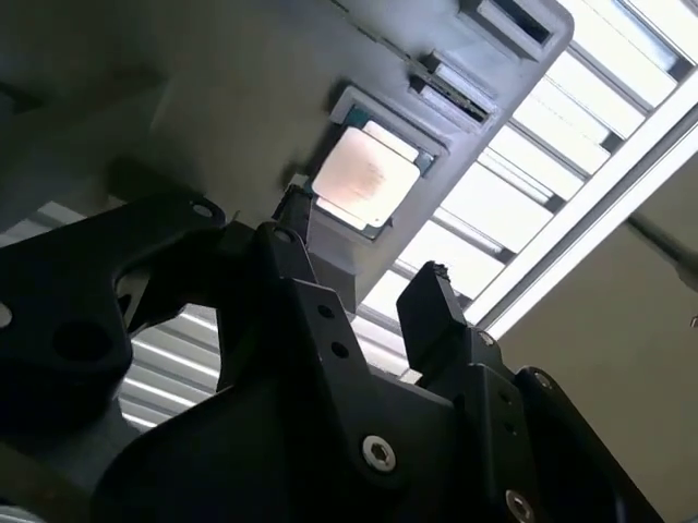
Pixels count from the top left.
Question: What's farther from the viewpoint: the surface at (566, 306) or the surface at (165, 64)?
Answer: The surface at (566, 306).

Question: Farther one, the surface at (26, 92) or the surface at (262, 478)?
Answer: The surface at (26, 92) is further.

Question: Find the distance between the surface at (521, 125) and the camera. Give it in millimeters.
Answer: Roughly 215 mm from the viewpoint.

Question: Estimate the camera's range to the surface at (85, 481). Give it in millimeters.
Answer: Approximately 54 mm.

Question: Looking at this photo, what's the depth of the surface at (48, 78) in millimeters?
Answer: Around 195 mm.

